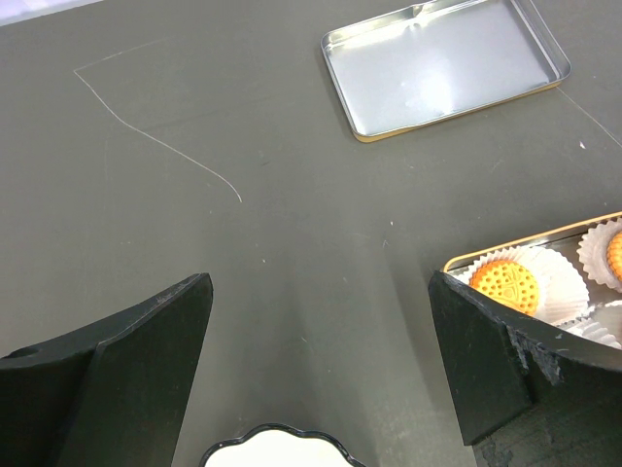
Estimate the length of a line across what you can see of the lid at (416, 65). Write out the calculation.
Real size ~ 20.4 cm
Edges: (335, 90), (548, 26)
Size in the image = sqrt((548 - 335)**2 + (90 - 26)**2) = 222 px
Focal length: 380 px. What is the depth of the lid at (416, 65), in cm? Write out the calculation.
Depth = focal length * real size / size in the image = 380 * 20.4 / 222 = 34.9 cm
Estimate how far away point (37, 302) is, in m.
0.31
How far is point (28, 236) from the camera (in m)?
0.33
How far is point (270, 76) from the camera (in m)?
0.36
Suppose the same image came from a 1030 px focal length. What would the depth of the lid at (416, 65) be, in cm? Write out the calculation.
Depth = focal length * real size / size in the image = 1030 * 20.4 / 222 = 94.6 cm
